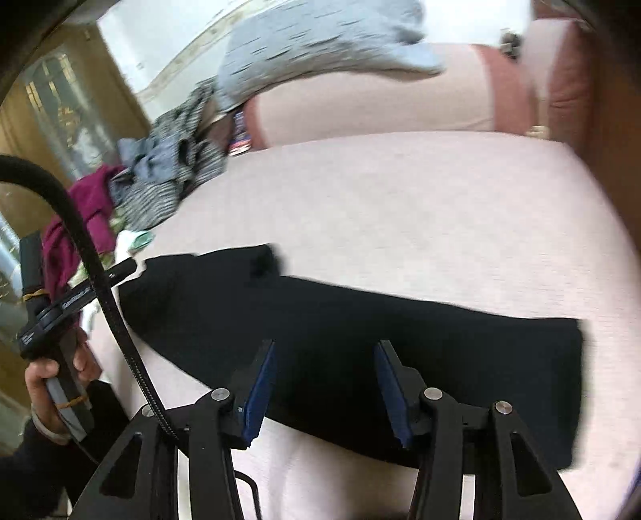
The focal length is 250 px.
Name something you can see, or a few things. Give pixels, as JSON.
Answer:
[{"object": "trailing cable", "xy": [101, 287]}]

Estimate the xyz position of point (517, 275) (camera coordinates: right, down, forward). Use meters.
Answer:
(0.185, -0.007, 0.178)

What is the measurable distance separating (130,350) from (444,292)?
0.728 ft

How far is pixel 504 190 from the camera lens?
24.0 centimetres

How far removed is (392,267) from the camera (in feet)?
0.78

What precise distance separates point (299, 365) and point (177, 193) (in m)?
0.62

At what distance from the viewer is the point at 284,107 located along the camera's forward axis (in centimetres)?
53.0

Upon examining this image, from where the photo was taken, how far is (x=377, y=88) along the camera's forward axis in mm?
400

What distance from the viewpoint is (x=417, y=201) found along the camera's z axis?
0.917 feet

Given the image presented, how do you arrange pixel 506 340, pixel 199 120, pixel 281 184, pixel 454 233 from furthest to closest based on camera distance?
1. pixel 199 120
2. pixel 281 184
3. pixel 454 233
4. pixel 506 340

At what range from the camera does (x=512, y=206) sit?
0.729ft

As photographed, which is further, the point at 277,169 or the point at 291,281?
the point at 277,169

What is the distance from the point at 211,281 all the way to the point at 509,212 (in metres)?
0.37

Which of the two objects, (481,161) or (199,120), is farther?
(199,120)

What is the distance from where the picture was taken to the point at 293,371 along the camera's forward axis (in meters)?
0.19

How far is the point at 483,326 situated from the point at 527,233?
13.7 cm

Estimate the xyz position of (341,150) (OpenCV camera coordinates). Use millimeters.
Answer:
(42, -272, 452)

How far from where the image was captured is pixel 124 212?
54.4 cm
